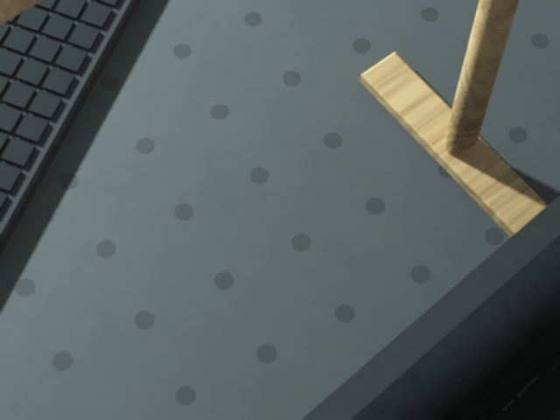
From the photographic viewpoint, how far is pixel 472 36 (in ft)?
2.36

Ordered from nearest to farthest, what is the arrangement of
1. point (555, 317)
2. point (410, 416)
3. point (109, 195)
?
point (410, 416), point (555, 317), point (109, 195)

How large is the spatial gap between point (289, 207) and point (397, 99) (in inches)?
4.05

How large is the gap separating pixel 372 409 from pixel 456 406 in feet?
0.59

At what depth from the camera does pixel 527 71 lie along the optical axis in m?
0.87

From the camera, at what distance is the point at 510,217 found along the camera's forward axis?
31.77 inches

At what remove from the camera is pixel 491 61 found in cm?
72.8

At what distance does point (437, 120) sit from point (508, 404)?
0.22m

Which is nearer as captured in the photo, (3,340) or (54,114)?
(3,340)

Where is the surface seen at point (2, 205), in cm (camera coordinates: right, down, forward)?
(-17.2, -0.3, 80.1)

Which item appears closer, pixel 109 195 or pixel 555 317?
pixel 555 317

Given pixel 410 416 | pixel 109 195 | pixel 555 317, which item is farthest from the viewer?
pixel 109 195

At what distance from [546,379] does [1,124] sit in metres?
0.38

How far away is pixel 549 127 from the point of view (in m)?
0.85

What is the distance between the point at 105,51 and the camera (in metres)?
0.86

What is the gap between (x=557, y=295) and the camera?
69.2 cm

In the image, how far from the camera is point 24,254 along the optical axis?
804 millimetres

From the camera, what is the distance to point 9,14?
40.4 cm

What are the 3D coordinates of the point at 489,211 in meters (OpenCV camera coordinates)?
(0.132, 0.001, 0.815)

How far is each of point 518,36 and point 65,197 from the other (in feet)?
1.06

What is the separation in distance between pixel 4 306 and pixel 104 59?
0.594 ft

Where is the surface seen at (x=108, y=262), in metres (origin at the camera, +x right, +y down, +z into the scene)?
(-0.106, 0.033, 0.802)
